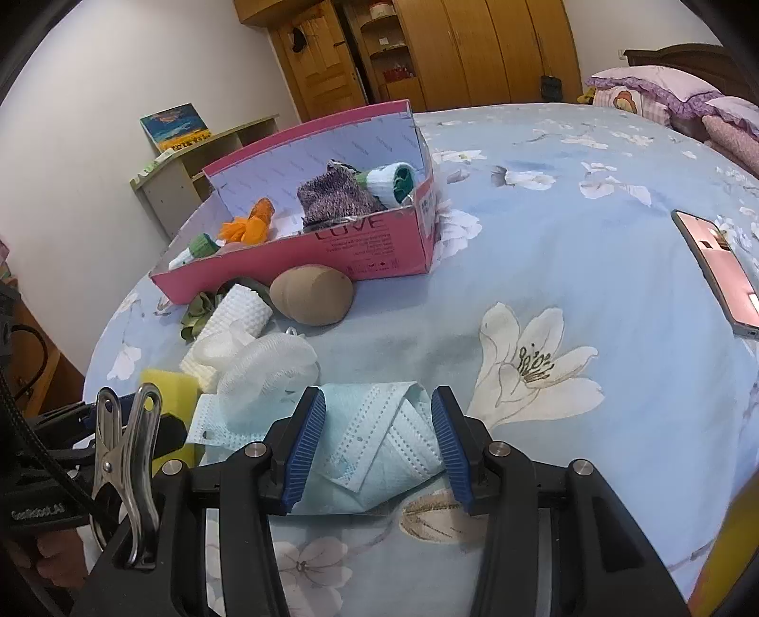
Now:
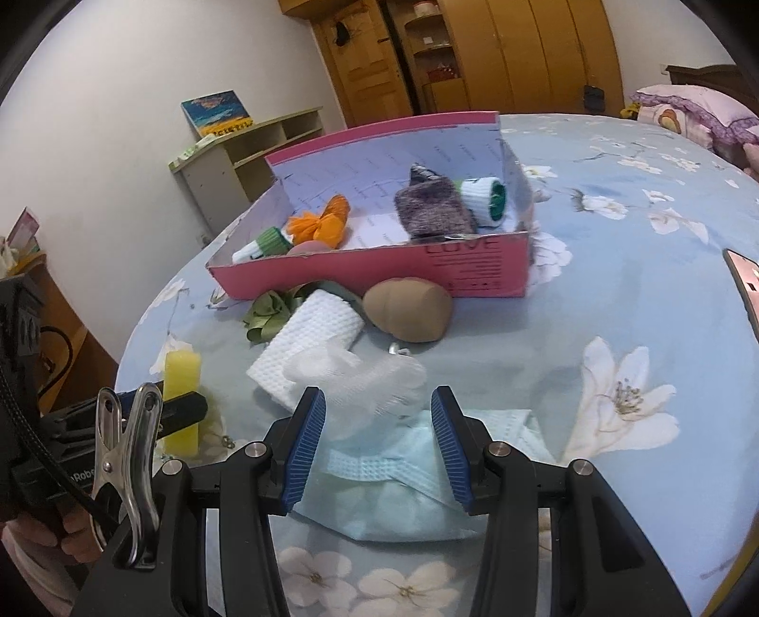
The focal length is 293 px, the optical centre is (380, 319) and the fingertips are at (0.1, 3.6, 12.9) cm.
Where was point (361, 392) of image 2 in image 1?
[251, 370]
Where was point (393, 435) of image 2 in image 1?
[280, 410]
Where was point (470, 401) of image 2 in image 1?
[363, 377]
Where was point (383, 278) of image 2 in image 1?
[285, 268]
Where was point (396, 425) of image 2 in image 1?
[281, 400]
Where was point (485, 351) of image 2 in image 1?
[380, 328]
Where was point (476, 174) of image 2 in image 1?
[385, 163]
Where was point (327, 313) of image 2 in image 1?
[237, 304]
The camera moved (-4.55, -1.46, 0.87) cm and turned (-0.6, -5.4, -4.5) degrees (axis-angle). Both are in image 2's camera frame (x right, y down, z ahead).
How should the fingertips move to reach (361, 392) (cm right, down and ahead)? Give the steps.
Same point in image 1: (251, 370)
Lens distortion: too large to triangulate
Estimated depth ~ 12.6 cm
Right of the camera = (x - centre x) * depth / focal length = (361 - 380) * 12.6 / 293 = -0.8 cm
Down from the camera = (y - centre y) * depth / focal length = (392 - 319) * 12.6 / 293 = 3.1 cm
Offset = (right, down, depth) - fingertips = (-0.8, 3.1, 12.6) - (0.1, 3.6, 12.9) = (-0.9, -0.5, -0.3) cm
Between the fingers? yes
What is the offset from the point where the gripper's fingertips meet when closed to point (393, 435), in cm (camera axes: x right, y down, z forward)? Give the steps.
Same point in image 1: (280, 410)
Lens distortion: too large to triangulate
Estimated depth ~ 12.1 cm
Right of the camera ~ 0.6 cm
Down from the camera ~ 5.1 cm
Offset = (right, down, depth) - fingertips = (0.6, 5.1, 12.1) - (0.1, 3.6, 12.9) = (0.5, 1.5, -0.8) cm
Between the fingers? maybe
